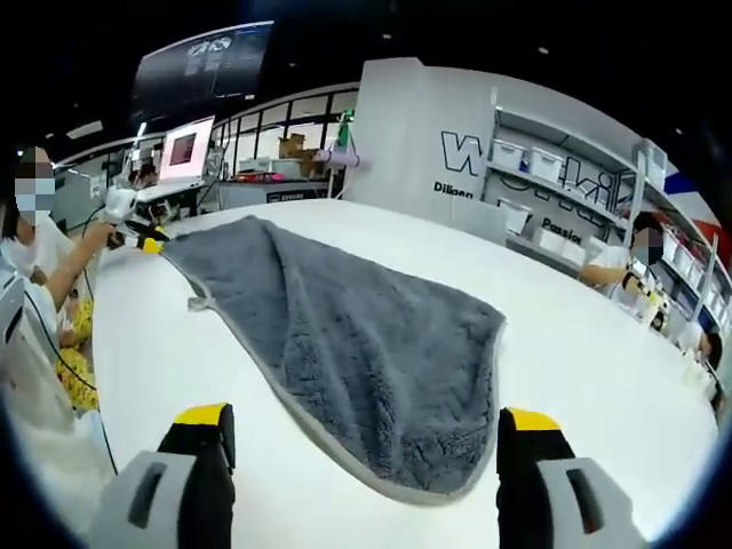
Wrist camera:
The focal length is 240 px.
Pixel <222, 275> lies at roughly 1 ft from the camera.
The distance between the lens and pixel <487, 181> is 7 ft.
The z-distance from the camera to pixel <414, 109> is 7 ft.
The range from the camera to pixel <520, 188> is 6 ft.
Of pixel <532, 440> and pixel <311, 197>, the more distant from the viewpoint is pixel <311, 197>.
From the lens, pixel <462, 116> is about 6 ft away.
